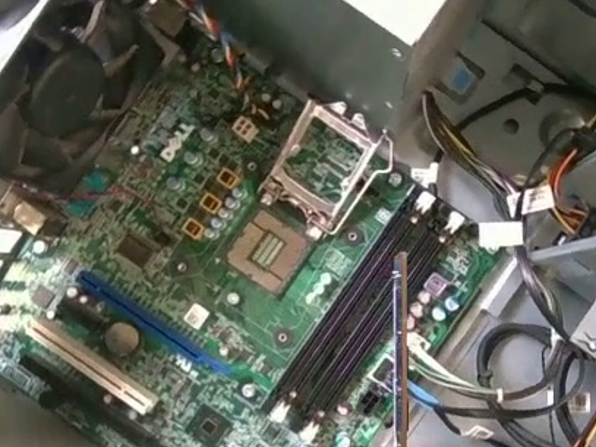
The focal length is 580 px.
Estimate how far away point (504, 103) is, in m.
0.361
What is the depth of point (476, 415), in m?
0.322
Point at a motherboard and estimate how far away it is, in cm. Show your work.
Position in the image: (199, 320)
Endpoints: (98, 442), (345, 116)
Span in the image = √((345 - 98)² + (442 - 116)²) = 409 px
Physical span ≈ 24.7 cm
Depth = focal length × physical span / span in the image = 580 × 24.7 / 409 = 35.0 cm
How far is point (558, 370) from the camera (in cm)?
34.0
